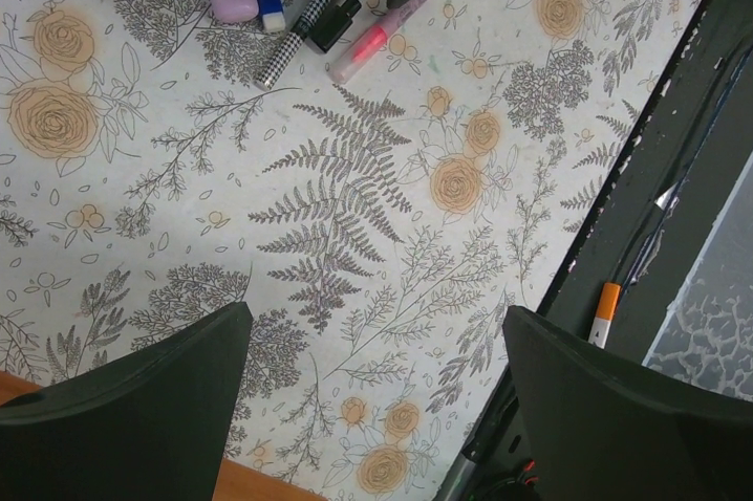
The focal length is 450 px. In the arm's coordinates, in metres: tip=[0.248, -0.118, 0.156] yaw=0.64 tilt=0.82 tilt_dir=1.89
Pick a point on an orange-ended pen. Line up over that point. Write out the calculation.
Orange-ended pen: at (609, 295)
Spot straight below the gripper: (305, 261)
Gap right in the picture ≈ 0.247 m
Gap up in the picture ≈ -0.035 m
Picture right, in the arm's axes = (cos(yaw), sin(yaw)) = (cos(0.64), sin(0.64)) = (0.802, 0.597)
Picture up, in the arm's axes = (-sin(yaw), cos(yaw)) = (-0.597, 0.802)
Move = gap right × picture right + gap up × picture up = 0.247 × (0.802, 0.597) + (-0.035) × (-0.597, 0.802) = (0.219, 0.119) m
Goal = tip + move = (0.248, -0.118) + (0.219, 0.119) = (0.467, 0.001) m
Distance to move = √(0.219² + 0.119²) = 0.249 m
Lined up before moving (within 0.02 m)? 0.249 ≥ 0.02, so no
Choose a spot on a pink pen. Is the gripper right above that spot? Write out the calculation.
Pink pen: at (371, 41)
Spot straight below the gripper: (305, 261)
Gap right in the picture ≈ 0.039 m
Gap up in the picture ≈ 0.134 m
Picture right, in the arm's axes = (cos(yaw), sin(yaw)) = (cos(0.64), sin(0.64)) = (0.802, 0.597)
Picture up, in the arm's axes = (-sin(yaw), cos(yaw)) = (-0.597, 0.802)
Move = gap right × picture right + gap up × picture up = 0.039 × (0.802, 0.597) + 0.134 × (-0.597, 0.802) = (-0.049, 0.131) m
Goal = tip + move = (0.248, -0.118) + (-0.049, 0.131) = (0.199, 0.013) m
Distance to move = √((-0.049)² + 0.131²) = 0.140 m
Lined up (within 0.02 m)? 0.140 ≥ 0.02, so no
